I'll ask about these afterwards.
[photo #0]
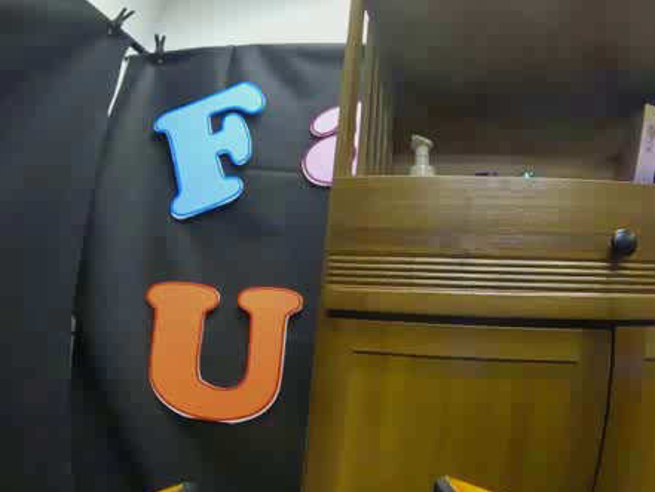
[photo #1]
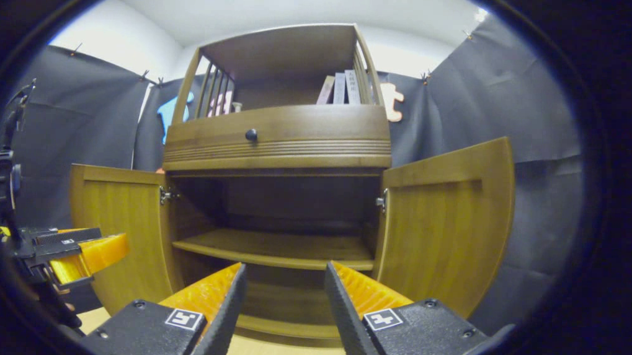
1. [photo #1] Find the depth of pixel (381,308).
The camera is 7.4 centimeters from pixel (381,308).
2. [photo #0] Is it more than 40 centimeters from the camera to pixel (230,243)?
Yes
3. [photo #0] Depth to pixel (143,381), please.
Its depth is about 79.7 centimeters.
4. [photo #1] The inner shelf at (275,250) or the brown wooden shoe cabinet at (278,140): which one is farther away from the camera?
The inner shelf is deeper.
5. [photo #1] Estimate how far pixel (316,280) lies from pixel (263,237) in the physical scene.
Approximately 35.2 centimeters.
